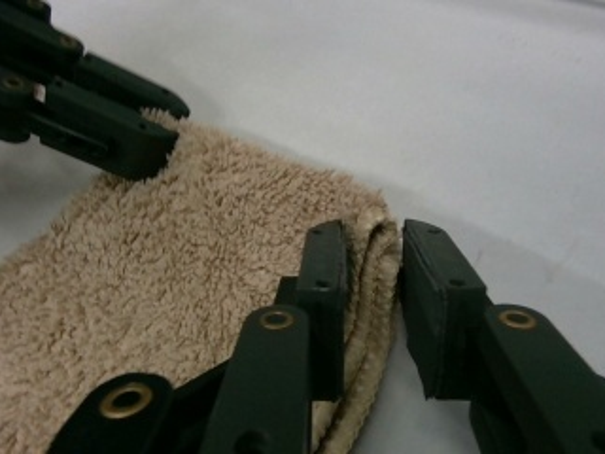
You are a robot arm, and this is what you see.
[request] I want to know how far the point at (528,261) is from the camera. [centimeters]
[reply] About 10.7 cm from the camera.
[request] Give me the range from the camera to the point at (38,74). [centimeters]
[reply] Close to 15.0 cm.
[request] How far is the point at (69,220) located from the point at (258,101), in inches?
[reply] The distance is about 3.3 in.
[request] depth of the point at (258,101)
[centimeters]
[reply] The depth is 17.4 cm.
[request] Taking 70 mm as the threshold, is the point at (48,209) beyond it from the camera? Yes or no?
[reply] Yes.
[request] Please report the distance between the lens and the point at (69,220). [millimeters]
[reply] I'd estimate 139 mm.
